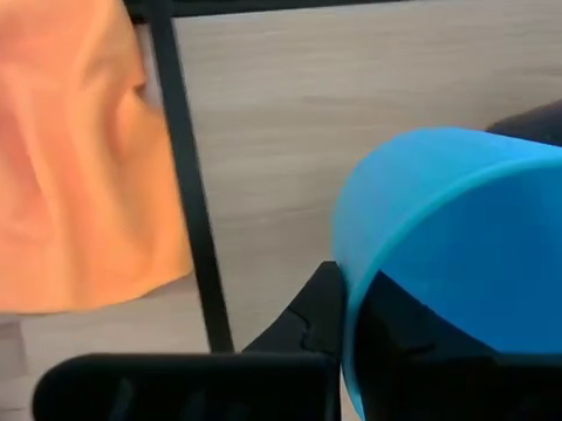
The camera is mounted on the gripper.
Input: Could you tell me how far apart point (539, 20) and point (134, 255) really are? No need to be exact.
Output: about 35 cm
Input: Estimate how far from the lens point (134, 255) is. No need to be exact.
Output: about 32 cm
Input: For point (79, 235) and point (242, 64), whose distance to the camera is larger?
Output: point (79, 235)
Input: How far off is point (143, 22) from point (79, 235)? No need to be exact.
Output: about 19 cm
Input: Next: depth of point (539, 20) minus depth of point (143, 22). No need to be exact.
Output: about -10 cm
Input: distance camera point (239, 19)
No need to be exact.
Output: about 21 cm
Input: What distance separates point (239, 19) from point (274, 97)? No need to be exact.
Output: about 5 cm
